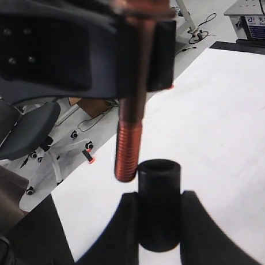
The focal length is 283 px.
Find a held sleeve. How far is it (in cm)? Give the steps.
Position in the image: (159, 172)
Opposite edges: (158, 252), (159, 159)
Size in the image = √((159 − 158)² + (252 − 159)²) = 93 px
Actual size ≈ 3.5 cm
Depth = focal length × actual size / size in the image = 283 × 3.5 / 93 = 10.7 cm
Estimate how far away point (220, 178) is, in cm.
49.0
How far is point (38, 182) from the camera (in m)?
2.492
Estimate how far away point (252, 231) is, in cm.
40.0
